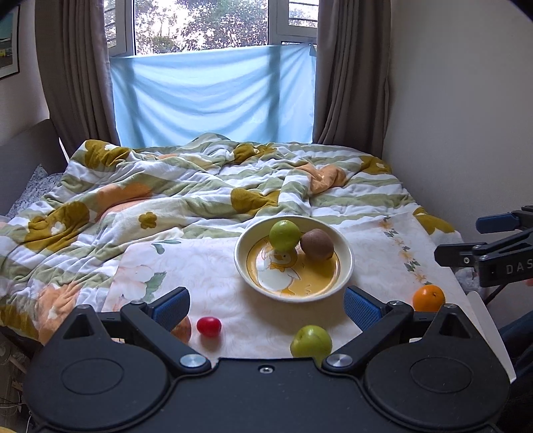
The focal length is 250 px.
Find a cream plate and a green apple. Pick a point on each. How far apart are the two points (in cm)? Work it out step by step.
Cream plate: pixel (287, 277), depth: about 39.0 cm
Green apple: pixel (283, 236), depth: about 41.0 cm
Difference in the image plane: about 6.4 cm
Depth difference = 41.0 - 39.0 = 2.0 cm
Total distance = sqrt(difference in the image plane^2 + depth difference^2) = sqrt(6.4^2 + 2.0^2) = 6.7 cm
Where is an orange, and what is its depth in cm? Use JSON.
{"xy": [428, 298], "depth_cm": 30.7}
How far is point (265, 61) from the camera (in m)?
1.210
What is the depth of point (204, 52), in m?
1.123
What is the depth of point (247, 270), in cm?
39.4
